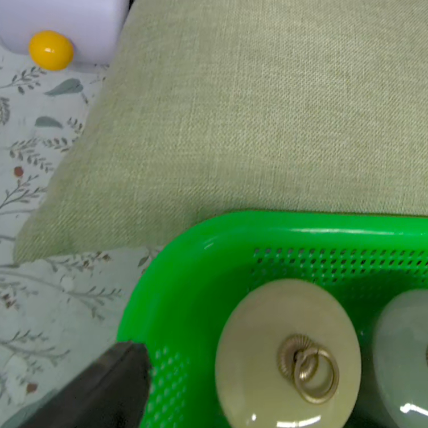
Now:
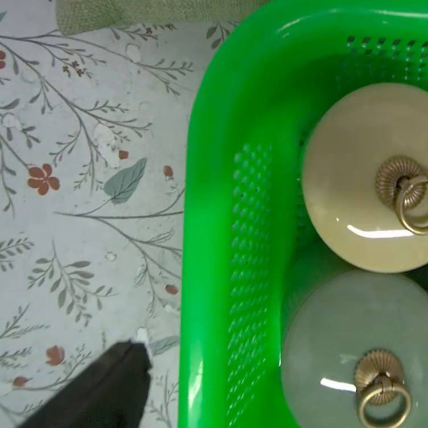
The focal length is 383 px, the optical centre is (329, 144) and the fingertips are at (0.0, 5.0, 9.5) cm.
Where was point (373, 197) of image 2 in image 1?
[275, 375]
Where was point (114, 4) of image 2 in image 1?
[70, 235]
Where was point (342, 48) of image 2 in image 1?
[250, 258]
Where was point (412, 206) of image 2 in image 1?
[308, 379]
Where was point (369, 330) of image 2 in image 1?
out of view
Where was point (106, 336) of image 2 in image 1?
out of view
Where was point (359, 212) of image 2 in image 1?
[266, 396]
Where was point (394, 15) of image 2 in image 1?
[287, 230]
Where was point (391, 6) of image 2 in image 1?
[284, 224]
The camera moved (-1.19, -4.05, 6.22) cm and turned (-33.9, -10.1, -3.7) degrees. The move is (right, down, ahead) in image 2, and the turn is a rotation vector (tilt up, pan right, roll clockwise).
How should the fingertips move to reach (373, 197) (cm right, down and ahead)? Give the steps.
Match in image 1: (275, 375)
Lens distortion: small, but non-square pixels can throw off triangulation
Depth ~ 16.3 cm
Right of the camera ~ 1.9 cm
Down from the camera ~ 2.1 cm
From the fingertips = (right, down, depth) - fingertips = (1.9, 2.1, 16.3) - (0.0, 5.0, 9.5) = (1.9, -2.9, 6.8) cm
Between the fingers? no
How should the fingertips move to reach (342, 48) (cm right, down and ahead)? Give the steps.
Match in image 1: (250, 258)
Lens distortion: small, but non-square pixels can throw off triangulation
Depth ~ 18.6 cm
Right of the camera ~ 0.7 cm
Down from the camera ~ -4.4 cm
From the fingertips = (right, down, depth) - fingertips = (0.7, -4.4, 18.6) - (0.0, 5.0, 9.5) = (0.7, -9.4, 9.1) cm
Between the fingers? no
